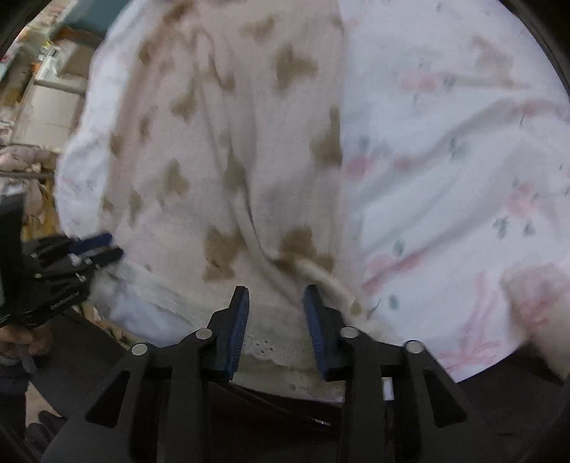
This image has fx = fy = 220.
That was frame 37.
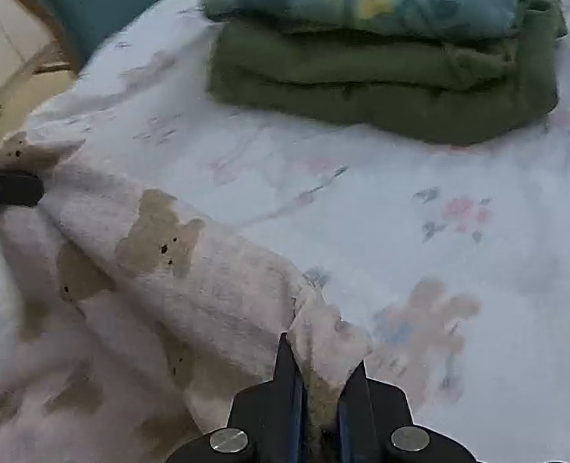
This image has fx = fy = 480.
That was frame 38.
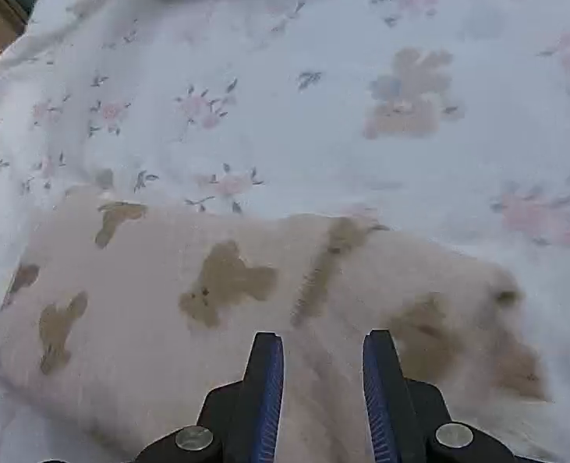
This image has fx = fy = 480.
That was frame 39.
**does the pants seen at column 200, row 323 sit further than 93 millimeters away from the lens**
Yes.

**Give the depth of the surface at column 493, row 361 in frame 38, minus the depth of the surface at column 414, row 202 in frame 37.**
86 millimeters.

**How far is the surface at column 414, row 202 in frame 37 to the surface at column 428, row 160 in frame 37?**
33 millimeters.

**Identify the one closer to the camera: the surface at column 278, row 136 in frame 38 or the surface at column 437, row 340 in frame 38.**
The surface at column 437, row 340 in frame 38.

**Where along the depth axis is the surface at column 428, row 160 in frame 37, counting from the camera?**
116 millimeters.

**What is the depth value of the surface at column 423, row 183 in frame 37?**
119 millimeters.

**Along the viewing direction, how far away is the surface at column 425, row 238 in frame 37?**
122 millimeters.

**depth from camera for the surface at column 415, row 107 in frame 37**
114 millimeters.

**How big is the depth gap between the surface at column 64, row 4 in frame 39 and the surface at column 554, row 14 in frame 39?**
235 millimeters.

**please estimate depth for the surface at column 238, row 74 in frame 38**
372 millimeters.

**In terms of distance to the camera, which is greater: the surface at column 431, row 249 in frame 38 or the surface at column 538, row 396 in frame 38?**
The surface at column 431, row 249 in frame 38.

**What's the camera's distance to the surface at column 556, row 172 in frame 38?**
258 millimeters.

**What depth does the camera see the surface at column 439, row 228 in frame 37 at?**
118 millimeters.

